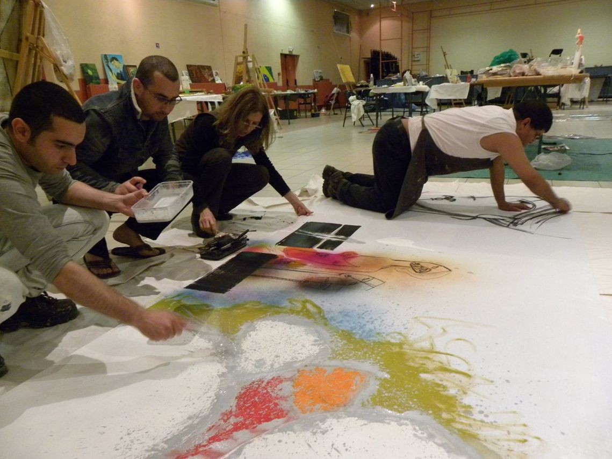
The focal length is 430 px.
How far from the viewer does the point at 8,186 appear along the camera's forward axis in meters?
1.04

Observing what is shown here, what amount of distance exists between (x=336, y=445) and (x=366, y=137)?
5644 millimetres

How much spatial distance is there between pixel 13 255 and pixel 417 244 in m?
1.56

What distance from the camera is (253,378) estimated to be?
1.16 meters

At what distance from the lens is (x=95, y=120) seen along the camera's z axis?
1.76 metres

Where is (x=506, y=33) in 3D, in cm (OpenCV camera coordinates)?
(583, -571, 1238)

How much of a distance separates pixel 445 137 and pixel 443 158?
11 cm

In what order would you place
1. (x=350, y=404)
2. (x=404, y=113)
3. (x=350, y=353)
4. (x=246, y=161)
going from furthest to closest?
1. (x=404, y=113)
2. (x=246, y=161)
3. (x=350, y=353)
4. (x=350, y=404)

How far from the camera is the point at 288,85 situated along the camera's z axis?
11836 mm

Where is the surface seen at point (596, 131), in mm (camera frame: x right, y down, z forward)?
(3712, -1255, 5449)

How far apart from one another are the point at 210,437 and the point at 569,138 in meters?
5.25

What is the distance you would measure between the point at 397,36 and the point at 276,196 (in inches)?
532

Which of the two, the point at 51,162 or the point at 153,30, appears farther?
the point at 153,30

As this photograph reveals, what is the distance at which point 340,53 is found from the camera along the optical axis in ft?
46.5

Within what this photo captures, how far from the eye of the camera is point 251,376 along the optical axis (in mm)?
1161

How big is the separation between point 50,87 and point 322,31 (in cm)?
1325

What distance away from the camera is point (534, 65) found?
417 centimetres

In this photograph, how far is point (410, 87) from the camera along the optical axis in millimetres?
6133

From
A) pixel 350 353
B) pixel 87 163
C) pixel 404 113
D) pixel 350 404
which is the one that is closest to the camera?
pixel 350 404

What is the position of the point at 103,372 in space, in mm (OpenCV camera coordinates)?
(-578, 407, 1215)

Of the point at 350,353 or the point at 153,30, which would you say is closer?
the point at 350,353

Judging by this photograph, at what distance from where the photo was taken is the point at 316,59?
13.0 m

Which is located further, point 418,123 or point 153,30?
point 153,30
